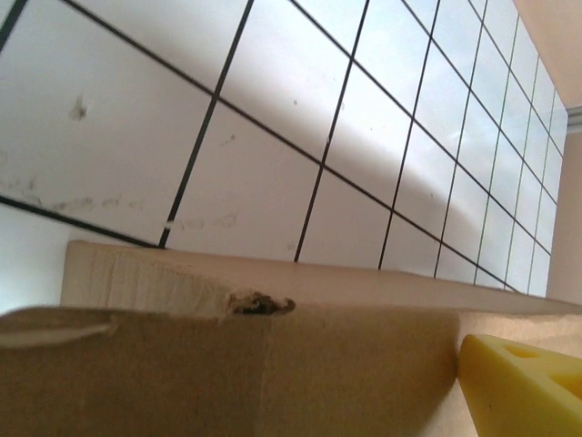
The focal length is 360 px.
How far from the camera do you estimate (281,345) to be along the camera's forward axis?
0.068 meters

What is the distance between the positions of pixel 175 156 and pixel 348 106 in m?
0.160

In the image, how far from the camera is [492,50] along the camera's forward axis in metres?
0.485

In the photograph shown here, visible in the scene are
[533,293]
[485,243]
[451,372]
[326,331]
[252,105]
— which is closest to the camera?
[326,331]

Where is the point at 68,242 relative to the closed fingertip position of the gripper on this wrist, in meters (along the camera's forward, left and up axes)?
(0.080, 0.109, 0.023)

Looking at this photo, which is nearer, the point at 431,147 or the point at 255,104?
the point at 255,104

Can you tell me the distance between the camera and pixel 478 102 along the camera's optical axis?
0.461 meters

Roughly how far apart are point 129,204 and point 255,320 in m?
0.151

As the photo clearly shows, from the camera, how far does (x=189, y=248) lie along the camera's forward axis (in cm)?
21.5

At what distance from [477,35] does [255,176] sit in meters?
0.397

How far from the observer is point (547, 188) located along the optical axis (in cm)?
64.3

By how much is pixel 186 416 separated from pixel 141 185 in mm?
160

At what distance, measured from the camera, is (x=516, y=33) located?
538 mm

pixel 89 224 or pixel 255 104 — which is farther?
pixel 255 104

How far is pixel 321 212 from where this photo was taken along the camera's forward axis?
0.931ft

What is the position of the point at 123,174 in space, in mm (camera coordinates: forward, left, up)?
(190, 88, 25)

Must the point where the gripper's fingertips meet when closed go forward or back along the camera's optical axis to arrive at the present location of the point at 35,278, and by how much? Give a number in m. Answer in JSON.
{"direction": "forward", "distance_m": 0.072}

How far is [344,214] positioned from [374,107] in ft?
0.342

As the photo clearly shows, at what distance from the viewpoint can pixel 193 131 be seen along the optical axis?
21.5 cm

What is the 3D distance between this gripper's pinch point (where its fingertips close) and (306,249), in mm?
181

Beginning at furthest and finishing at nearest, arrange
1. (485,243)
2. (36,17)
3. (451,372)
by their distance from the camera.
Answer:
(485,243) > (36,17) > (451,372)

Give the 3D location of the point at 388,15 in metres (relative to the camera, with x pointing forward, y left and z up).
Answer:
(0.337, -0.094, 0.194)

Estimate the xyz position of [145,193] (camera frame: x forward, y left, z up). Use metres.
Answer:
(0.198, 0.079, 0.015)

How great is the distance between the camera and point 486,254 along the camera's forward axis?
47.9 centimetres

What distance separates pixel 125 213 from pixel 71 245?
30mm

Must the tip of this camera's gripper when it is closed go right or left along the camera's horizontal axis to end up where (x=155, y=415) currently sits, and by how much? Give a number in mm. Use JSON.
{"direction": "left", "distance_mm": 23}

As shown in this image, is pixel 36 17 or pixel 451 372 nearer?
pixel 451 372
